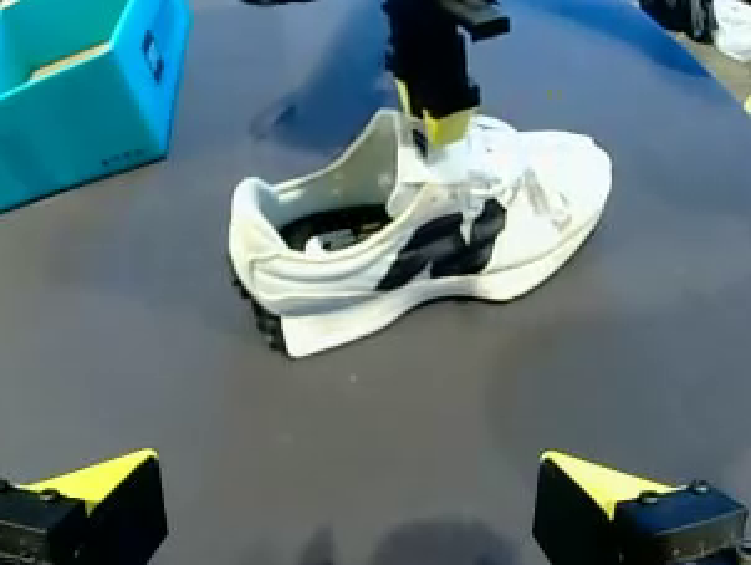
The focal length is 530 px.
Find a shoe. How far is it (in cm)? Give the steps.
Position in the image: (443, 247)
Opposite edges: (392, 110), (444, 297)
Size in pixels = √((444 − 392)² + (297 − 110)²) = 194 px
Physical size ≈ 12.9 cm
Distance from the camera = focal length × physical size / size in pixels = 530 × 12.9 / 194 = 35.2 cm
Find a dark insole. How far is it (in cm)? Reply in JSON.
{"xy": [344, 225], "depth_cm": 36.5}
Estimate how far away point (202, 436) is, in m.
0.335
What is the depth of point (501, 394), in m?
0.325
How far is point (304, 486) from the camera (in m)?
0.307
